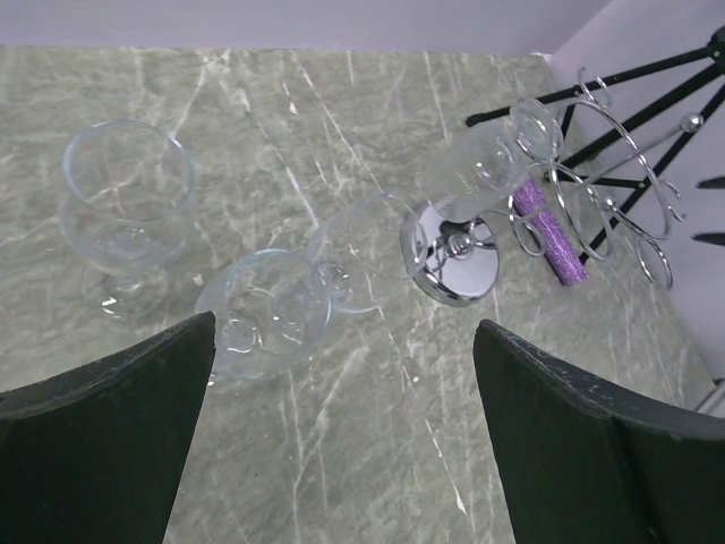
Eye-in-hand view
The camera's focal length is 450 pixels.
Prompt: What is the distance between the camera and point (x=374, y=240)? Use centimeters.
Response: 53.6 cm or so.

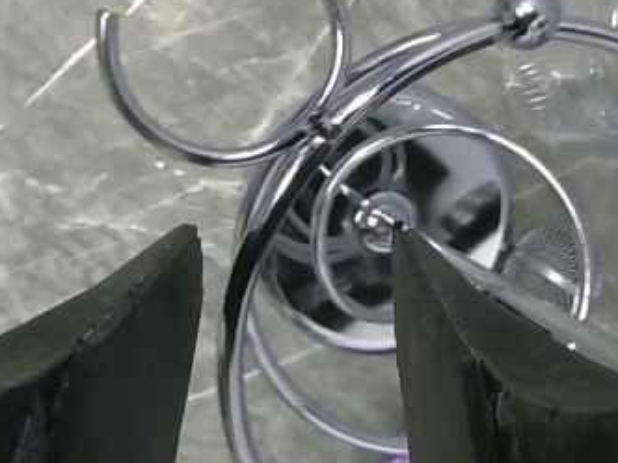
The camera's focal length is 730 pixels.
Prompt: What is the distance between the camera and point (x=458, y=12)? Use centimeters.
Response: 38.9 cm or so.

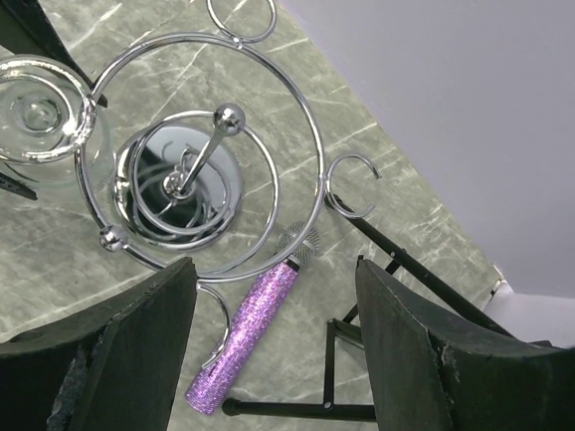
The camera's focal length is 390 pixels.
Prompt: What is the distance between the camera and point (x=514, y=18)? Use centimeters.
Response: 35.1 cm or so.

